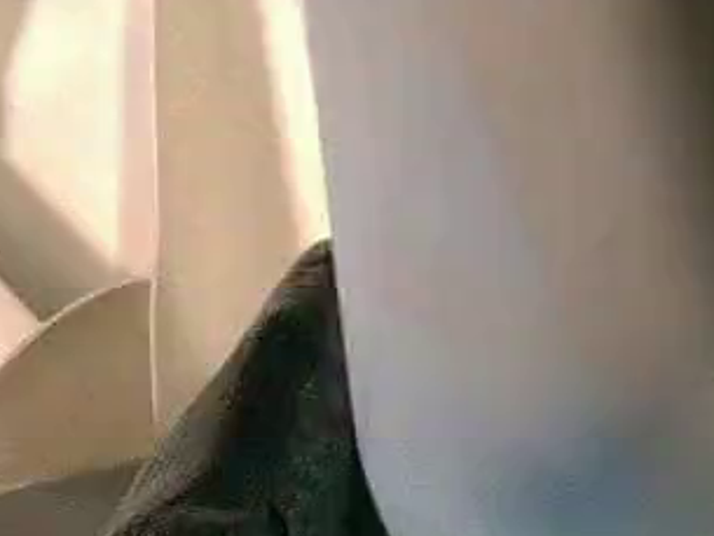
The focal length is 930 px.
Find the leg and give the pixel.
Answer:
(626, 237)

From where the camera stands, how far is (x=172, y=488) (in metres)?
0.065

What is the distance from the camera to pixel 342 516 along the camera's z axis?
7.1 centimetres

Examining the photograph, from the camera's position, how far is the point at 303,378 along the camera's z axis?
0.075 meters

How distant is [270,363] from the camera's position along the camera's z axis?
0.076 metres
